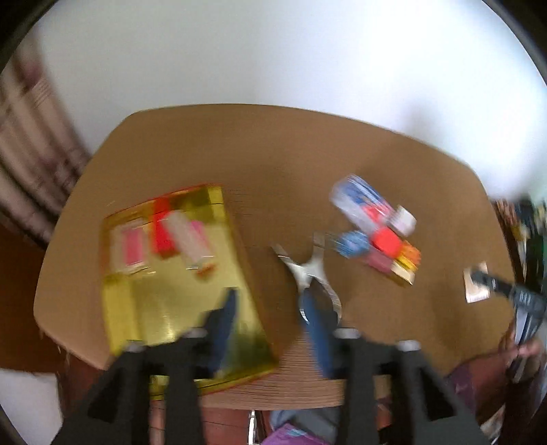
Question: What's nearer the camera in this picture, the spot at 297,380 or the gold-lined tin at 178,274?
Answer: the spot at 297,380

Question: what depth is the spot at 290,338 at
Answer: 22.7cm

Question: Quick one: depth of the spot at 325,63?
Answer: 33.6cm

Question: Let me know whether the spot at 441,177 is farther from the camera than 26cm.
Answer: yes

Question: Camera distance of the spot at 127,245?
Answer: 25.7cm

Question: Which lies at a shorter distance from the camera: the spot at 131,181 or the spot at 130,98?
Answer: the spot at 131,181

